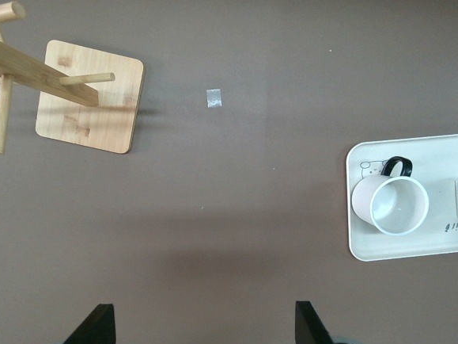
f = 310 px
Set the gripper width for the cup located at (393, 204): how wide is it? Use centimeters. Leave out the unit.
9.9
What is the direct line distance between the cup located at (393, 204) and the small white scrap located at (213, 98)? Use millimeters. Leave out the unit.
380
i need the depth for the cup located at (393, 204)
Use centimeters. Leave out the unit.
56.5
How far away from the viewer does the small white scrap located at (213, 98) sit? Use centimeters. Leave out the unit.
53.0
